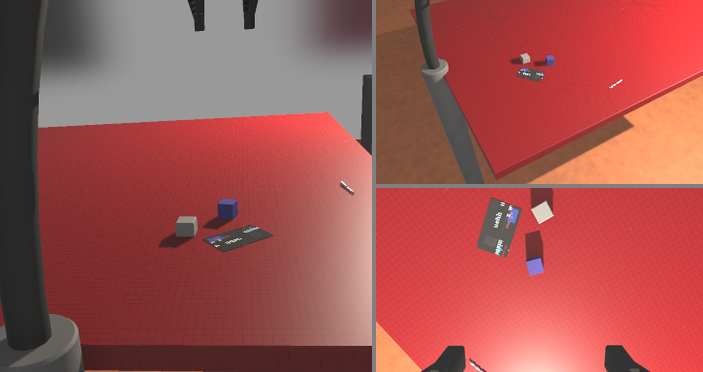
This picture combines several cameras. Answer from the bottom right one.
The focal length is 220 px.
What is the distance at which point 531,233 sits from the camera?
38.5 centimetres

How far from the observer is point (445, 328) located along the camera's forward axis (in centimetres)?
41.9

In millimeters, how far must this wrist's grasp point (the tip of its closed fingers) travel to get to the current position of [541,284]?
285

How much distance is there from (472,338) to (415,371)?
1.333m

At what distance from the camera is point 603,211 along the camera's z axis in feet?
1.252

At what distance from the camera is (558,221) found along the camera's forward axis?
38.2cm

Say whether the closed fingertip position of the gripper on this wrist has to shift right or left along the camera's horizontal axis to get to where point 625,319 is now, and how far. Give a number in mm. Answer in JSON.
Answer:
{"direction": "right", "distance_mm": 167}

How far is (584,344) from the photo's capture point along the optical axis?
440 millimetres

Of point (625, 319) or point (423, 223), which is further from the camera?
point (625, 319)

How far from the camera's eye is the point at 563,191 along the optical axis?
0.371m

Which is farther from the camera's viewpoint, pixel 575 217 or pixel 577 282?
pixel 577 282

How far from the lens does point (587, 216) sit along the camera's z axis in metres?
0.382

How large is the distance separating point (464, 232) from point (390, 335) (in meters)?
0.240

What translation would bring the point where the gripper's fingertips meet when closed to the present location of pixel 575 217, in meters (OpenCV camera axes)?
(0.063, -0.149, 0.257)

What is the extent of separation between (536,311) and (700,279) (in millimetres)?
311

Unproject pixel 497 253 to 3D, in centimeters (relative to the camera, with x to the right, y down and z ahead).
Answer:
(-7.4, -4.7, 39.0)

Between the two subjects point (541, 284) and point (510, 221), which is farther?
point (541, 284)

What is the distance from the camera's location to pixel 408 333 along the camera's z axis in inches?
16.49

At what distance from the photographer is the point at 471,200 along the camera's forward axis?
0.368 metres

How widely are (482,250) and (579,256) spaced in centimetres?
17.0

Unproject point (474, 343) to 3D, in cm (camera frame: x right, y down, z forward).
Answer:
(-12.4, 12.0, 42.9)

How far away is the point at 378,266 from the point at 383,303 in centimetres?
6.7

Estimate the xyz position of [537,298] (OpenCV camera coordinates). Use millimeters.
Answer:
(-4, 33, 413)

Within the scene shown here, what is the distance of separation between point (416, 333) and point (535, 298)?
0.231 meters
